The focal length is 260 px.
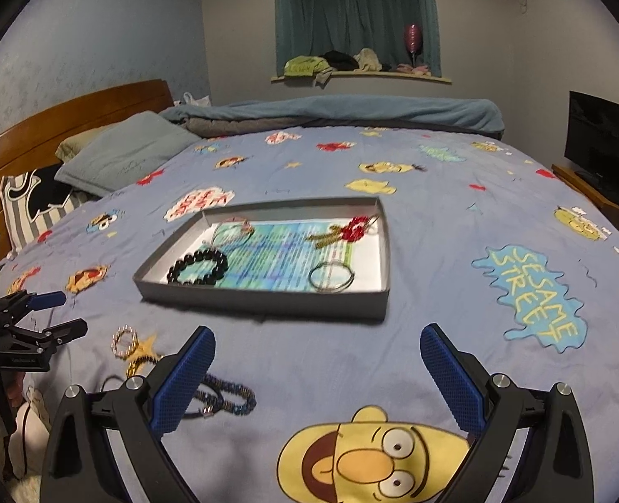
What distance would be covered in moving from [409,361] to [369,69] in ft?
7.991

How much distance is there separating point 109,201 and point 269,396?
792 mm

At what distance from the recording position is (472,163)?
56.4 centimetres

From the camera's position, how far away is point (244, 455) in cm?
13.2

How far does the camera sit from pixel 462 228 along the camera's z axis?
315 mm

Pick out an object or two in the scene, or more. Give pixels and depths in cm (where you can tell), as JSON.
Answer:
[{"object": "shallow grey box tray", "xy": [259, 303], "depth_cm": 22.6}, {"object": "black bead bracelet", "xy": [198, 268]}, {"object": "blue cartoon-print sheet", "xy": [463, 276], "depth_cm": 24.0}, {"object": "wooden headboard", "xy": [68, 118]}, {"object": "dark screen", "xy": [610, 143]}, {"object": "rolled blanket", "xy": [339, 109], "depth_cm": 106.6}]

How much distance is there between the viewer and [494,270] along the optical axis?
0.238 m

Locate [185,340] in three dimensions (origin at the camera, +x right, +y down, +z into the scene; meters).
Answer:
(-0.123, 0.087, 0.221)

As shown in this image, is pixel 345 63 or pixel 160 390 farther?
pixel 345 63

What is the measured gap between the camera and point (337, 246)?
1.038 feet

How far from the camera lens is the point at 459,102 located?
2.974 feet

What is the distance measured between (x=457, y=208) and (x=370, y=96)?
3.165ft

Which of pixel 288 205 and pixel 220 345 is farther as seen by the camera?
pixel 288 205

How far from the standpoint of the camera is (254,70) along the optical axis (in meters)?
1.912

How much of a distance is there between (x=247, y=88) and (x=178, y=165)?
68.19 inches

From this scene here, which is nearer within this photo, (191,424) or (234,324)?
(191,424)

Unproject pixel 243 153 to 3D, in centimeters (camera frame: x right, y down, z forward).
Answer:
(-23.3, -34.7, 83.5)

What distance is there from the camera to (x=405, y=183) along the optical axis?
469 mm
